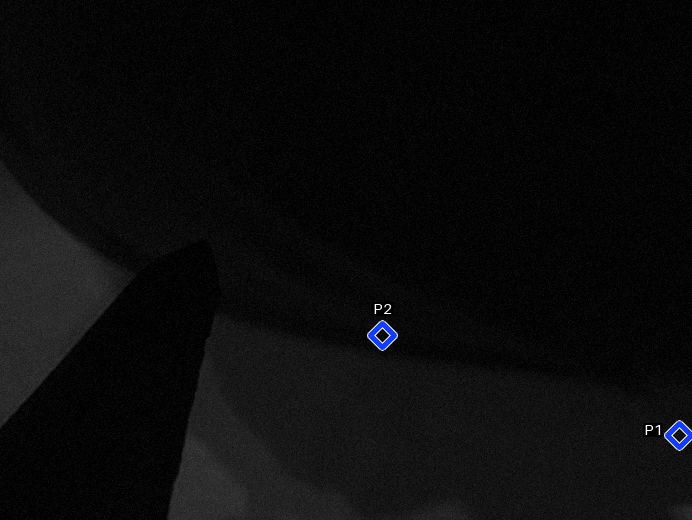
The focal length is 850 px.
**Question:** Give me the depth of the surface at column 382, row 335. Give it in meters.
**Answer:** 0.176

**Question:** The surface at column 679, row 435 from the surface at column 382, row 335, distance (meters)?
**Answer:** 0.066

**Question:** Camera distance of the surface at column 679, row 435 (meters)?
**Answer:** 0.169

